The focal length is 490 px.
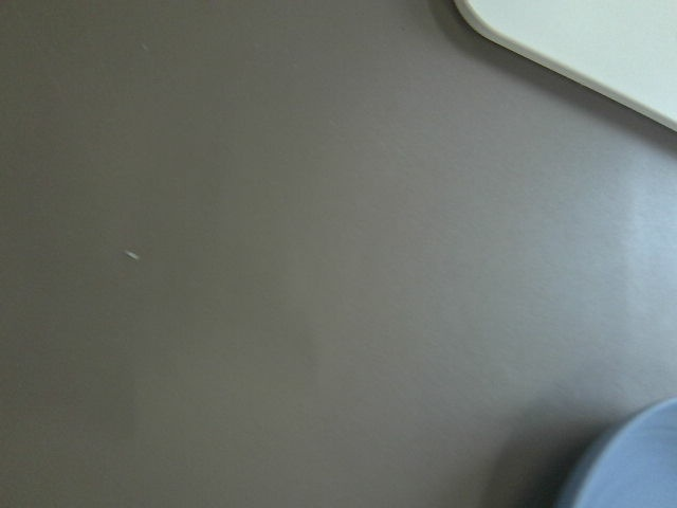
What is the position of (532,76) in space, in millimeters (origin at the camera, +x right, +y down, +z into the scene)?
(115, -107, 292)

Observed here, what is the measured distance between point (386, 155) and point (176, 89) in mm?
101

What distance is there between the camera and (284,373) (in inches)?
8.40

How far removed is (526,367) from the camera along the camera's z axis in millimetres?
264

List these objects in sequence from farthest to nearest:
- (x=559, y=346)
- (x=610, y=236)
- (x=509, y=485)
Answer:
(x=610, y=236) → (x=559, y=346) → (x=509, y=485)

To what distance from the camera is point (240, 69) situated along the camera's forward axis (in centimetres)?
21.8

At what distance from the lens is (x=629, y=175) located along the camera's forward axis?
0.314 m

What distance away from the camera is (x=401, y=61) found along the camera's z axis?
25.2 cm

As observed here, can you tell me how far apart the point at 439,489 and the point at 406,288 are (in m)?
0.097

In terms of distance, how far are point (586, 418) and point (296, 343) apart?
0.576 ft

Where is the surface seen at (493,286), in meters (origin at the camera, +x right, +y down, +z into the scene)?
(0.082, 0.016, 0.262)

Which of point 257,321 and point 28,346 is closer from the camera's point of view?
point 28,346

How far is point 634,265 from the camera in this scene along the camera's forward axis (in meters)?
0.305

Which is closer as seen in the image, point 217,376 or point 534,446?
point 217,376

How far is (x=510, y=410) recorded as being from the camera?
256 mm

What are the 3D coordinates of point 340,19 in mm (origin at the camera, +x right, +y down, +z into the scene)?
(1, -116, 240)

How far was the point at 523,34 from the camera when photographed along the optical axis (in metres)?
0.284

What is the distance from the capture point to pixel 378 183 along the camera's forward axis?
0.239 m

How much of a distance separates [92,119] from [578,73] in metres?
0.272

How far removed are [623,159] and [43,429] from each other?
34.2 centimetres

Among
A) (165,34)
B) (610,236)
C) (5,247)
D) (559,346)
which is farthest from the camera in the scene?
(610,236)

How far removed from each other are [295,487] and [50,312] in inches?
4.76
